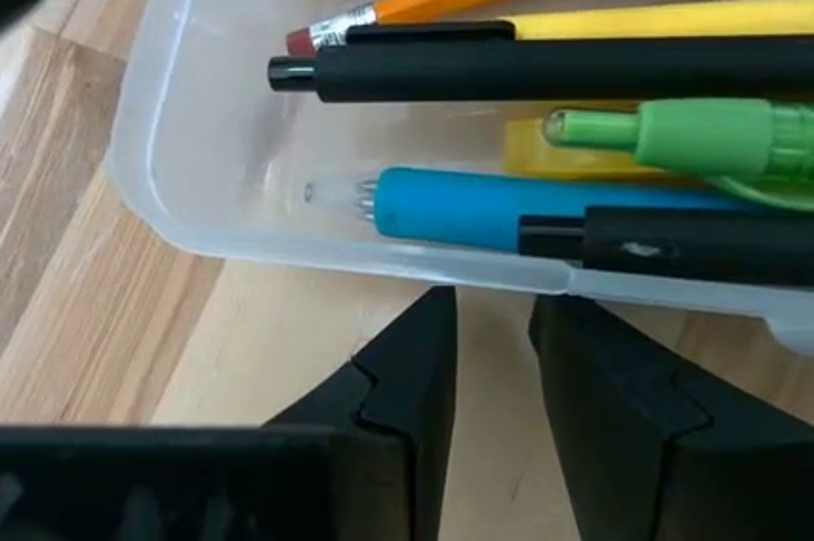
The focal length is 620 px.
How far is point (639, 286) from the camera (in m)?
0.099
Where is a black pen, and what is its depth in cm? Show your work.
Location: (807, 250)
Edge pixels: (783, 285), (785, 215)
Apparent span = sqrt((785 - 783)^2 + (285 - 215)^2) = 70 px
Real span ≈ 1.0 cm
Depth = focal length * real span / apparent span = 620 * 1.0 / 70 = 8.9 cm
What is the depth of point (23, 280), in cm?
14.2
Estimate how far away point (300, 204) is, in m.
0.128
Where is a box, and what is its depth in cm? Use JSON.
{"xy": [222, 145], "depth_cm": 13.5}
